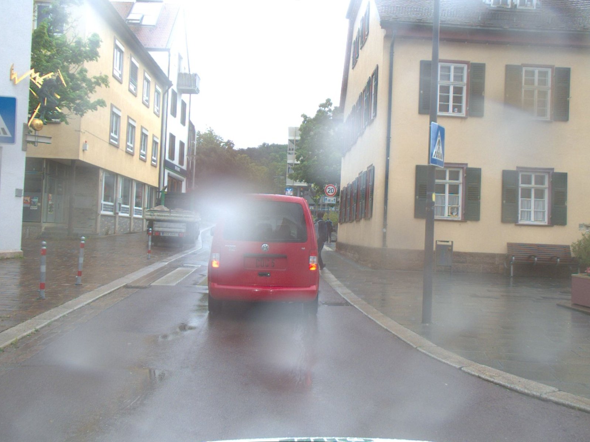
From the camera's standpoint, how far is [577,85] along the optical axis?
1832 cm

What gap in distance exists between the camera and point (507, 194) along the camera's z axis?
18.1 m

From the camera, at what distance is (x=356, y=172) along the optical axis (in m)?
24.0

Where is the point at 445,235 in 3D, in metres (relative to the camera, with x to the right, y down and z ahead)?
(4.56, 0.42, 18.09)

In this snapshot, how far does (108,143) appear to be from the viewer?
2974 centimetres

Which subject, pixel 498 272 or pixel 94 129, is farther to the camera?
pixel 94 129

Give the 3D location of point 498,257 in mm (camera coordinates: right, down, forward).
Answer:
(6160, 1058, 18011)

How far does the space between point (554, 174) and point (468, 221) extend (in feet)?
9.90

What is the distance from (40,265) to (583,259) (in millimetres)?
14634

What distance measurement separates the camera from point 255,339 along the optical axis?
7.60 m

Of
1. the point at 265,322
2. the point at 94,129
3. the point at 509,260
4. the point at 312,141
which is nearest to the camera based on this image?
the point at 265,322

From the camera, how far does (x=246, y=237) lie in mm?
8606

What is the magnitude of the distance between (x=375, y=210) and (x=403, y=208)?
0.92 meters

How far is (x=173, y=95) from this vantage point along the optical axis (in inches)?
1723

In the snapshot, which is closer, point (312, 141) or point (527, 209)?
point (527, 209)

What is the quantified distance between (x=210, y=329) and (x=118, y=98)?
2571cm

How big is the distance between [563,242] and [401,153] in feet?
18.3

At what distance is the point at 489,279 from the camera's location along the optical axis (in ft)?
59.0

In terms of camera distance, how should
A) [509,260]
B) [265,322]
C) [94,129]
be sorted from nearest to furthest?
[265,322]
[509,260]
[94,129]

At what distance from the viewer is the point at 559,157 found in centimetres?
1825

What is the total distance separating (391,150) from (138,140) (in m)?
21.5

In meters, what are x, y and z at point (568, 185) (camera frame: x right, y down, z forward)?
(8.35, -1.04, 18.18)
